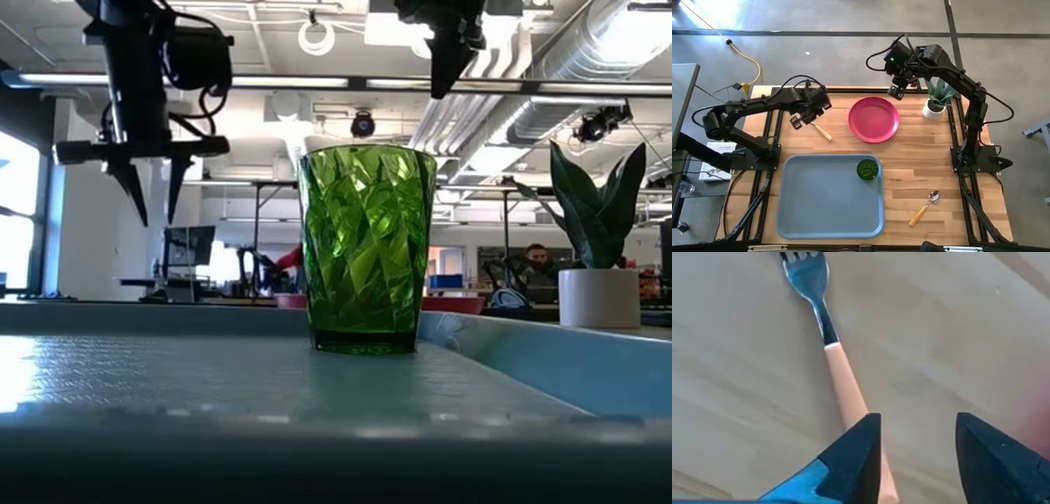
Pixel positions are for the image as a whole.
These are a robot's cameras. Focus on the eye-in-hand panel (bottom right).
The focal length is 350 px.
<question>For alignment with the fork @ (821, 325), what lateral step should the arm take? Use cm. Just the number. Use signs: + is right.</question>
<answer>-5.1</answer>
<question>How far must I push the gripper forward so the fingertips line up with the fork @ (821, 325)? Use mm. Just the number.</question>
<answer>107</answer>
